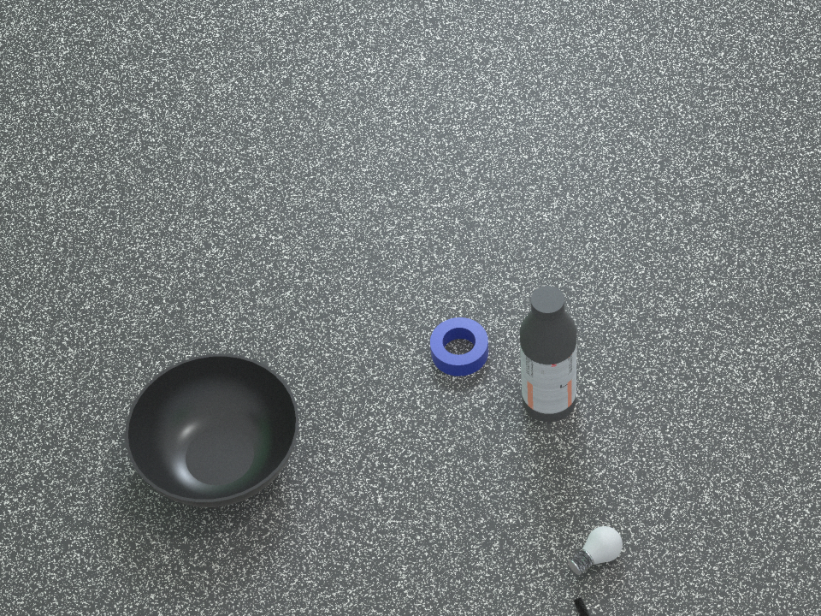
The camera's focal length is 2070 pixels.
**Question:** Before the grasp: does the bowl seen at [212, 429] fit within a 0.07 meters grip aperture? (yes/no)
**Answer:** no

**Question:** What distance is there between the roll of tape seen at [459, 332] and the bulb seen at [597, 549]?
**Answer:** 0.3 meters

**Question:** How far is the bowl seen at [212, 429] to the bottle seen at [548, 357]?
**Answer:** 0.3 meters

